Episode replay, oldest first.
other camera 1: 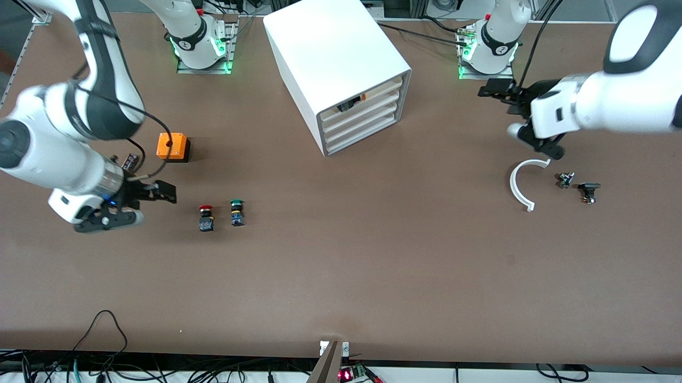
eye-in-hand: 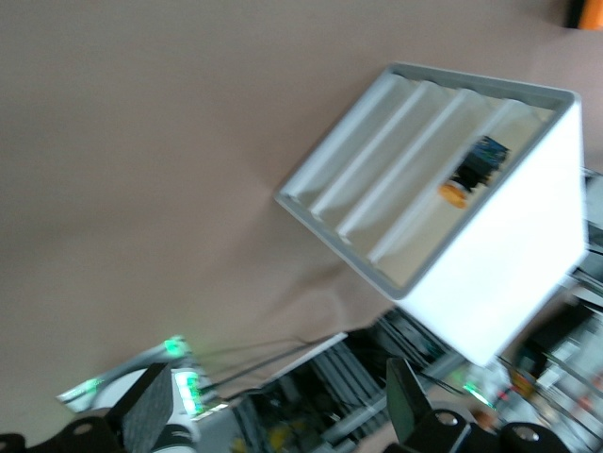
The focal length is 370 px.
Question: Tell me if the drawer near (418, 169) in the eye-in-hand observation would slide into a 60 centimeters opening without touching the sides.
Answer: yes

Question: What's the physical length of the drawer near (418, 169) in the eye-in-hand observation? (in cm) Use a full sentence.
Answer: Measured end to end, the drawer near (418, 169) in the eye-in-hand observation is approximately 41.7 centimeters.

